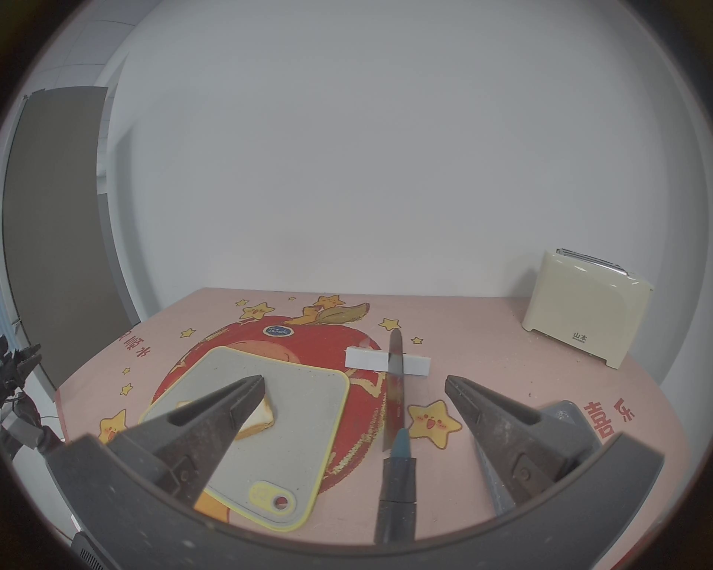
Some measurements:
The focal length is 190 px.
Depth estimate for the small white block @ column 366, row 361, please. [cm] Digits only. 25.5
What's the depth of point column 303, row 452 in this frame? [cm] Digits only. 15.0
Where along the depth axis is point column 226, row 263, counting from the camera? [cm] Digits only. 52.6
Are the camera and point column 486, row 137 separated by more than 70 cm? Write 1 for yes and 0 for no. 0
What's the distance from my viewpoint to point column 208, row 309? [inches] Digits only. 17.0
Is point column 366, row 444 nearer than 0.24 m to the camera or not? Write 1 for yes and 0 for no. 1
